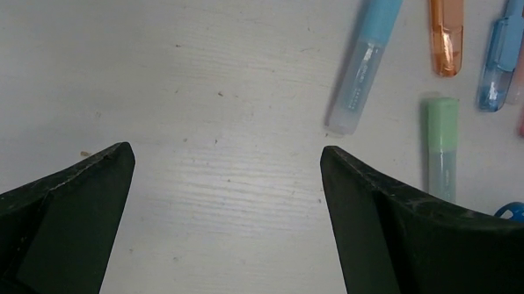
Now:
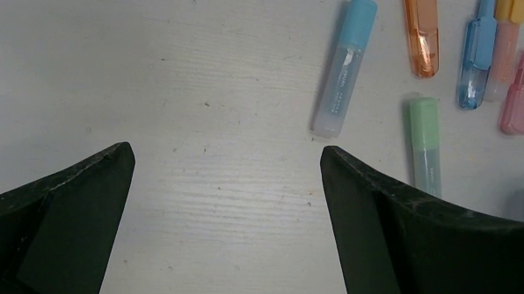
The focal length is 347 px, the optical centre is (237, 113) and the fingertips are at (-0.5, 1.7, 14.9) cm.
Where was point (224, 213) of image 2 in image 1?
[233, 206]
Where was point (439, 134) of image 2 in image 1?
[457, 136]
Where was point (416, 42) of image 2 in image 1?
[439, 39]
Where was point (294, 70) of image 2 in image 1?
[311, 63]
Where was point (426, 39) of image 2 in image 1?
[450, 36]
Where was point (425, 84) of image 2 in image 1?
[445, 83]
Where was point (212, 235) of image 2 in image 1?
[219, 228]
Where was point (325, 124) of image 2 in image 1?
[340, 120]
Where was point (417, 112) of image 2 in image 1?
[435, 112]
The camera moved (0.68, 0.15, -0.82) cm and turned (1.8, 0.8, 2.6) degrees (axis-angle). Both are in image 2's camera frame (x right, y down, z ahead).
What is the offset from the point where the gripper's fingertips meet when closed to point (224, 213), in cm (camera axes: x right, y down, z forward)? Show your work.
Match in image 1: (233, 206)
Lens distortion: small
With the camera's turn undone = (233, 206) rotated by (-1.8, -0.8, -2.6) degrees = (233, 218)
Parallax in x = 233 − 224 = 9 px, too small to triangulate
Estimated depth ≈ 27.8 cm
Right of the camera = (x − centre x) × depth ÷ focal length = (224 − 237) × 27.8 ÷ 347 = -1.0 cm
Down from the camera = (y − centre y) × depth ÷ focal length = (213 − 113) × 27.8 ÷ 347 = 8.0 cm
Offset = (right, down, depth) − fingertips = (-1.0, 8.0, 27.8) − (-0.5, 1.7, 14.9) = (-0.5, 6.3, 12.9) cm
Between the fingers? no
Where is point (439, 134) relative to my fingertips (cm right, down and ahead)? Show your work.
Match in image 1: (457, 136)
Lens distortion: small
With the camera's turn undone = (457, 136) rotated by (-1.8, -0.8, -2.6) degrees = (452, 137)
Parallax in x = 452 − 439 = 13 px
Pixels from centre = 452 − 237 = 215 px
Depth = (focal length × move right − pixels from centre × move ahead) ÷ parallax = (347 × 0.68 − 215 × (-0.82)) ÷ 13 = (235.96 − (-176.3)) ÷ 13 = 412.26 ÷ 13 = 31.7 cm
Right of the camera = (x − centre x) × depth ÷ focal length = (439 − 237) × 31.7 ÷ 347 = 18.5 cm
Down from the camera = (y − centre y) × depth ÷ focal length = (134 − 113) × 31.7 ÷ 347 = 1.9 cm
Offset = (right, down, depth) − fingertips = (18.5, 1.9, 31.7) − (-0.5, 1.7, 14.9) = (19.0, 0.2, 16.8) cm
Between the fingers? no
